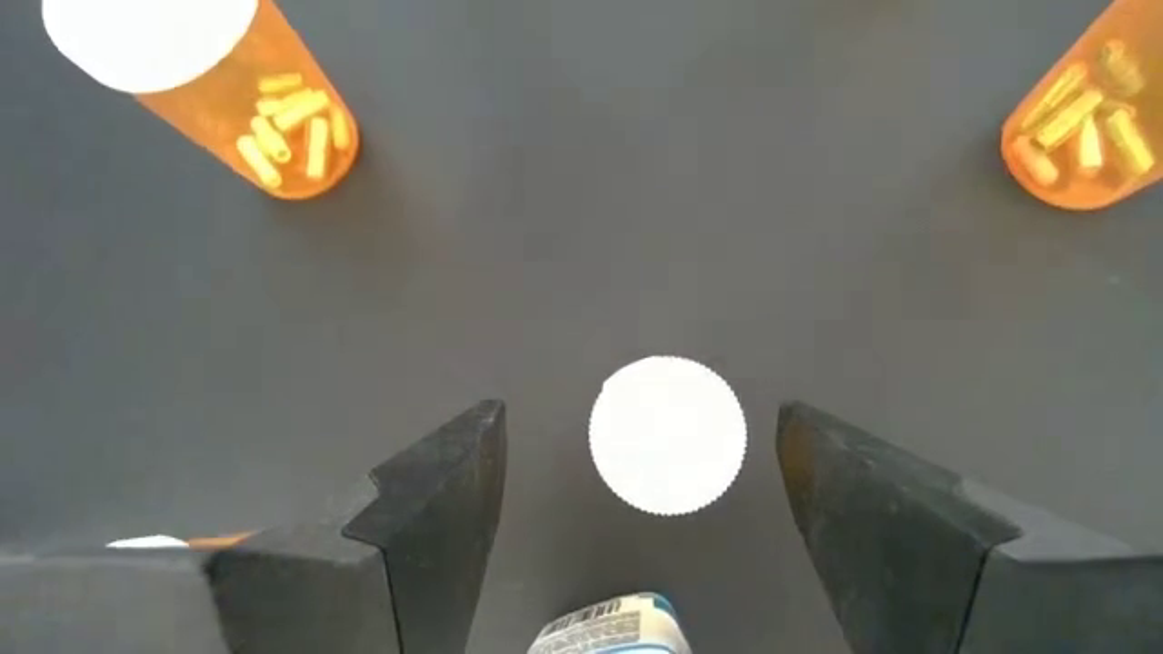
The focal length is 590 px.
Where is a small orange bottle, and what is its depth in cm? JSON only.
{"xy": [1083, 126], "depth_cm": 14.7}
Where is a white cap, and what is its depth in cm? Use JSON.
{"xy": [667, 424], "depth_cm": 10.3}
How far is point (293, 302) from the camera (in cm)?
18.2
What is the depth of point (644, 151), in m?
0.184
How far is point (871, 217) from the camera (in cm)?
17.3
